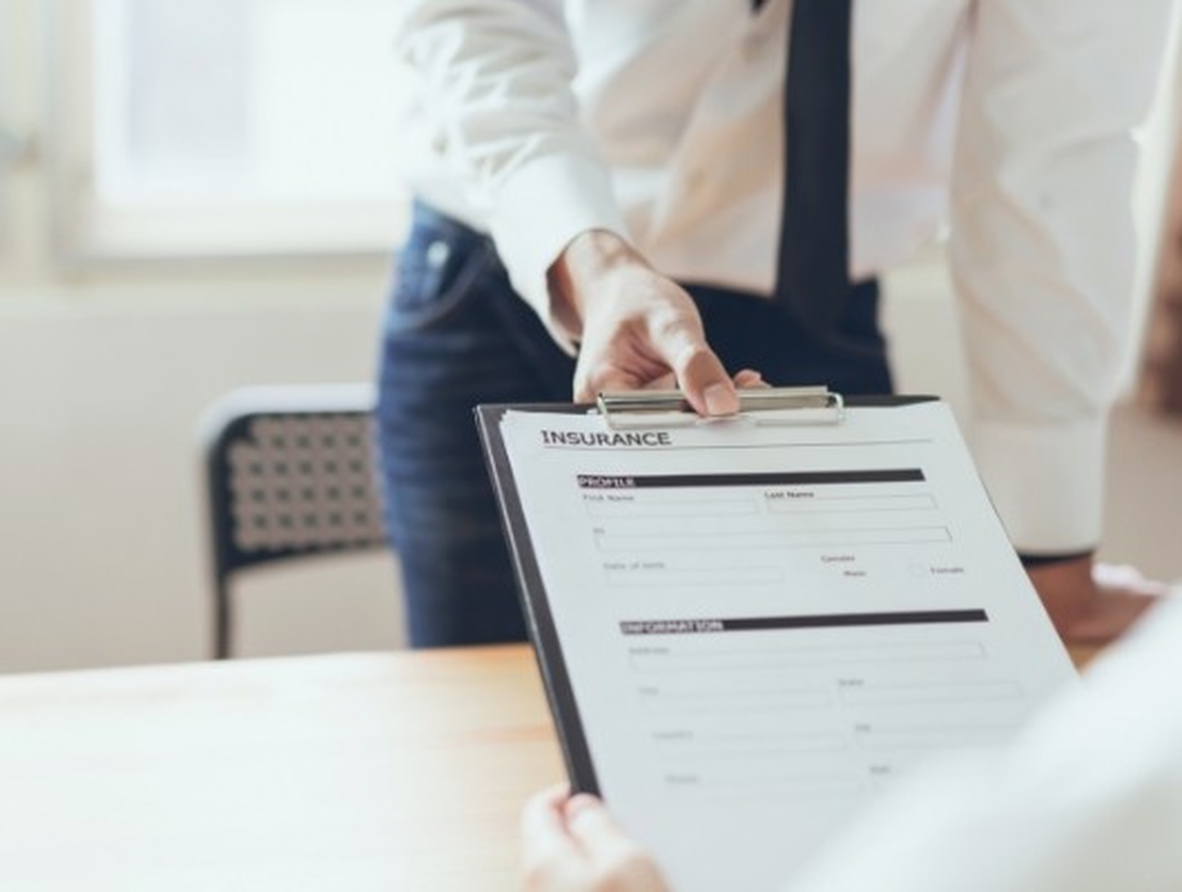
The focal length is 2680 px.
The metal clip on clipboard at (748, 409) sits 139.1 centimeters from the camera.
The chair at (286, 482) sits 210.0 centimeters from the camera.
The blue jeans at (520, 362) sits 180.2 centimeters from the camera.
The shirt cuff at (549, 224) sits 158.7 centimeters from the camera.
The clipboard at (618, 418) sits 136.6 centimeters from the camera.
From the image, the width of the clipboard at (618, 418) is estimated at 19.7 centimeters.
